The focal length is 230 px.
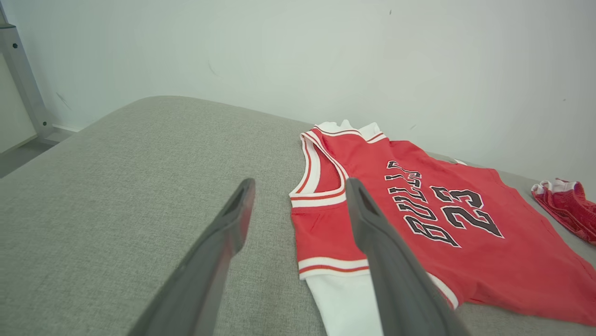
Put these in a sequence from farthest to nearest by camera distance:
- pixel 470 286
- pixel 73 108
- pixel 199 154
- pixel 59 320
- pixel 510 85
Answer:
pixel 73 108
pixel 510 85
pixel 199 154
pixel 470 286
pixel 59 320

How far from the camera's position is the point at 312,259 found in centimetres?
19.4

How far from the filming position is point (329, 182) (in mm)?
287

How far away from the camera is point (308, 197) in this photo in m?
0.244

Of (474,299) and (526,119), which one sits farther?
(526,119)

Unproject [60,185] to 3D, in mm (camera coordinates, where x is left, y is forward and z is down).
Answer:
(244, 221, 25)

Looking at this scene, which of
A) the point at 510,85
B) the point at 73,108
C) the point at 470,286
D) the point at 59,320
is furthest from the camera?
the point at 73,108

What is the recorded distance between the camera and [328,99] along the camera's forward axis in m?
0.601

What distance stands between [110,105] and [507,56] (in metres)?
1.062

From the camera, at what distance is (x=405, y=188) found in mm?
308

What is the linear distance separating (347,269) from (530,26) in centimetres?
70.3

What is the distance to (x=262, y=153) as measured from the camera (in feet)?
1.047

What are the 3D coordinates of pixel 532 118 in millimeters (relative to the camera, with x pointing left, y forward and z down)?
(-656, 598, -119)

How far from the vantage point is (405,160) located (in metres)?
0.396

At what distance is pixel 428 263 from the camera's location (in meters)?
0.204

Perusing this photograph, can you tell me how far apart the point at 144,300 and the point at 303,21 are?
559 mm

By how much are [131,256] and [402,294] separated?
20.6 cm

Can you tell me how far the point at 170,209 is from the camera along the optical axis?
0.719ft

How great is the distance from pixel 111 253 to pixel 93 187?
89 millimetres

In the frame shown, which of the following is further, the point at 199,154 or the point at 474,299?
the point at 199,154

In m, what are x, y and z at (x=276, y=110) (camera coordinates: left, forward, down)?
(0.056, 0.623, -0.138)

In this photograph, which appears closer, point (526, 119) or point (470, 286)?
point (470, 286)

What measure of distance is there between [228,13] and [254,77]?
0.489 feet
